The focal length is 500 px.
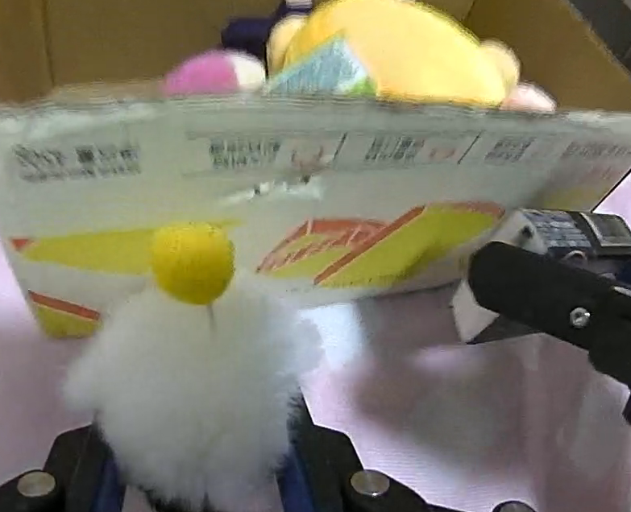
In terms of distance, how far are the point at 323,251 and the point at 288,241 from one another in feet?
0.051

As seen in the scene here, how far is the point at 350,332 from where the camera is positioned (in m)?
0.201

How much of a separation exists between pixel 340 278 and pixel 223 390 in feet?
0.315

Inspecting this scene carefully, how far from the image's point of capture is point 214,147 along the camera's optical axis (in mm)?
99

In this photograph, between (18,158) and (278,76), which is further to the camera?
(278,76)

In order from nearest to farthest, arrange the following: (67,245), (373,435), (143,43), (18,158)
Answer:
(18,158), (67,245), (373,435), (143,43)

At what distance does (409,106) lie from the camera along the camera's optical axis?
0.346 feet

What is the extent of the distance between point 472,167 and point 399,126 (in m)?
0.038

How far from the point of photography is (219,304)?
0.323 feet

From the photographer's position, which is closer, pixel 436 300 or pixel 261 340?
pixel 261 340

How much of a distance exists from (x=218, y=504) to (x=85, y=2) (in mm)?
209

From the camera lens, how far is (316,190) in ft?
0.411

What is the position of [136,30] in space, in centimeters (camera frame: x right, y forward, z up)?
(-8.1, 21.0, 11.0)

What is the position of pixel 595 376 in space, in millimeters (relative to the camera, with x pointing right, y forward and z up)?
(151, 226, -60)

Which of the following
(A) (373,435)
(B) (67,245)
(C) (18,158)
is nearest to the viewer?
(C) (18,158)

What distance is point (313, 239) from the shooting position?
0.148m

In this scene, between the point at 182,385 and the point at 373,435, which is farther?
the point at 373,435

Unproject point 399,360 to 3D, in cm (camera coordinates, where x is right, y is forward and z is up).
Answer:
(3.5, 20.0, -4.2)

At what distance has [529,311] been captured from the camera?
0.120m

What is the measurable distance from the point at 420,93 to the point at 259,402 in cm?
11.5

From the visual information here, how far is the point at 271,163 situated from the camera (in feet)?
0.360

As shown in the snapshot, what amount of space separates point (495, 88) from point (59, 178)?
5.44 inches

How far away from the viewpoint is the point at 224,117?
0.092 metres
